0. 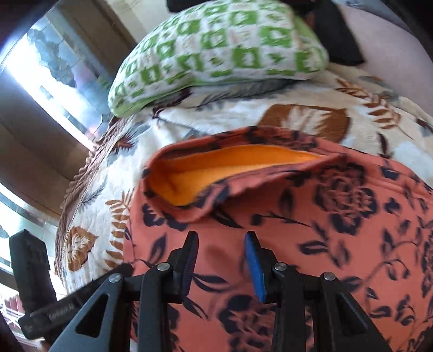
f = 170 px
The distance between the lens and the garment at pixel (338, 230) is 10.3 centimeters.
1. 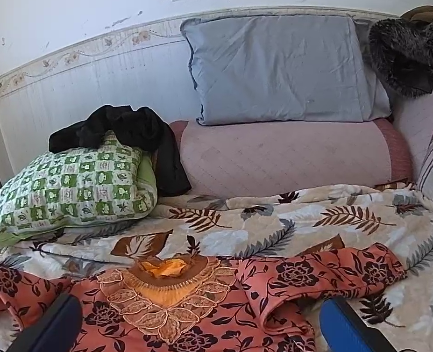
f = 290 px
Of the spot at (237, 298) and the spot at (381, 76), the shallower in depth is the spot at (237, 298).
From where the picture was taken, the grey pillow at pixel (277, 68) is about 83.8 centimeters away.
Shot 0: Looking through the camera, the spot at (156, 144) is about 28.5 centimeters away.
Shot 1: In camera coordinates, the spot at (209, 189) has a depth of 78.7 centimeters.
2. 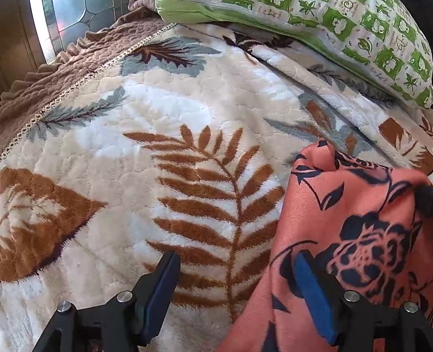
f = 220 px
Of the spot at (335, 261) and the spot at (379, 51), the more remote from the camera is the spot at (379, 51).
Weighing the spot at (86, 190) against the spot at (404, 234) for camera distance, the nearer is the spot at (404, 234).
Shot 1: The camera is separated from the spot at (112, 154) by 74.5 centimeters.
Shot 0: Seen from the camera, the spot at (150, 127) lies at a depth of 32.8 centimeters.
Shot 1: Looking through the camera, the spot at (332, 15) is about 80.3 centimeters away.
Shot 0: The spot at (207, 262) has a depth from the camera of 11.7 centimeters.
